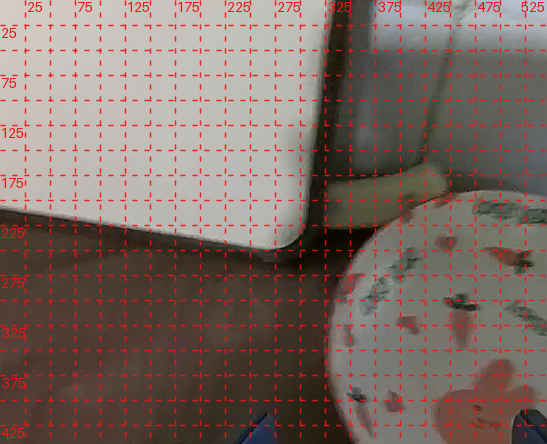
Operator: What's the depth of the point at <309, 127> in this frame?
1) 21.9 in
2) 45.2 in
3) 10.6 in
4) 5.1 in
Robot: 3
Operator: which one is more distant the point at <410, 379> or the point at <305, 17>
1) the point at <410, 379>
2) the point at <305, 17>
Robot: 1
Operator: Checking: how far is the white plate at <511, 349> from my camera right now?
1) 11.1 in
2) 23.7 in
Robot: 1
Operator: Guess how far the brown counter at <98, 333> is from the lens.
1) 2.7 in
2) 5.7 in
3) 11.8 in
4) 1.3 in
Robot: 3
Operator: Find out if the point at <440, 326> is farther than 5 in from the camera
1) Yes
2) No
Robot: 1
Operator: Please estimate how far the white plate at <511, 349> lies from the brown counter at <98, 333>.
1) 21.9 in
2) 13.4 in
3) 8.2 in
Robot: 3
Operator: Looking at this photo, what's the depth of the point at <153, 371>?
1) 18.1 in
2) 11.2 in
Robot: 2
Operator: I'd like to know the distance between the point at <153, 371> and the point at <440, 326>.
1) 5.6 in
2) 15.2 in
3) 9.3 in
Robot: 1
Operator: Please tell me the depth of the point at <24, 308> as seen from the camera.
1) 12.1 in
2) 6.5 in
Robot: 1
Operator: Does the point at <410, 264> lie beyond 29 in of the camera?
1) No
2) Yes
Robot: 1
